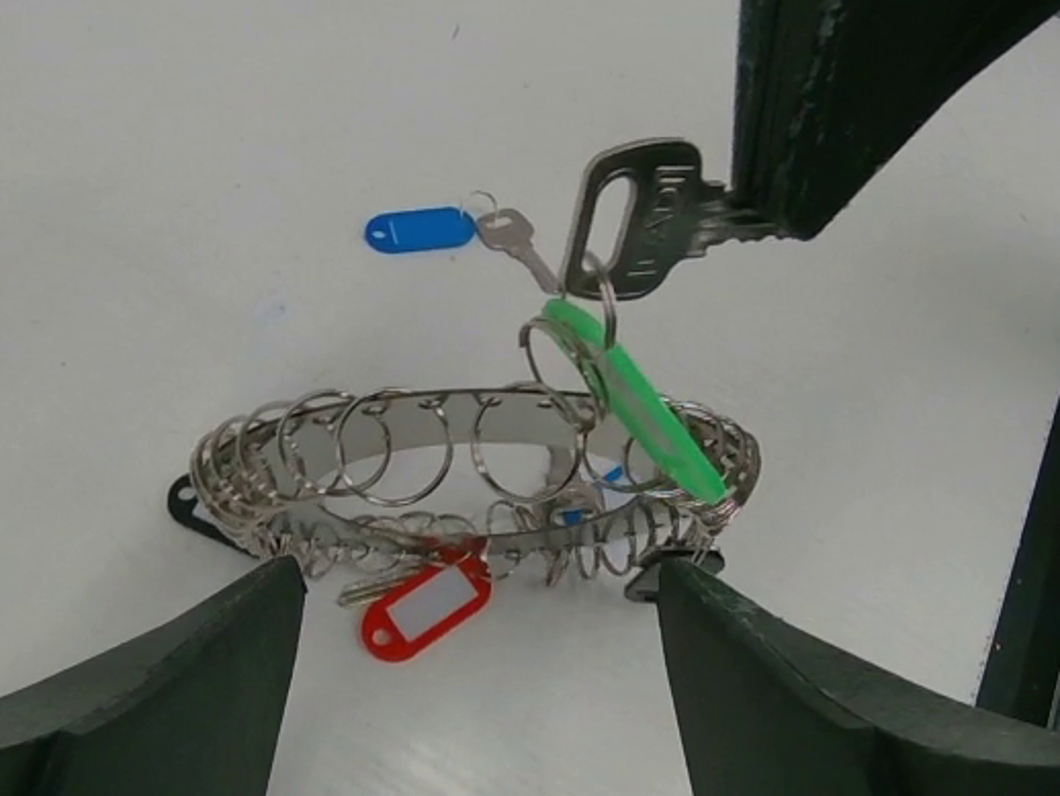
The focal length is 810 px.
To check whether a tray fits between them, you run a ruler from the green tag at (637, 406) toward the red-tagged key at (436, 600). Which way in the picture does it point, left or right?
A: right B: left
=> B
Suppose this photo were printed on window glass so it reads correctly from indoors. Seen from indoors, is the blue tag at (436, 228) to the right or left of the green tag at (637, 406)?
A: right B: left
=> B
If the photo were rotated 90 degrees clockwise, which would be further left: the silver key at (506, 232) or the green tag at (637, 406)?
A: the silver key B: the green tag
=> B
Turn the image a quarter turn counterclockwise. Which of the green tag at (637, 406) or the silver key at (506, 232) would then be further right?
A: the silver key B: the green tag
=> B
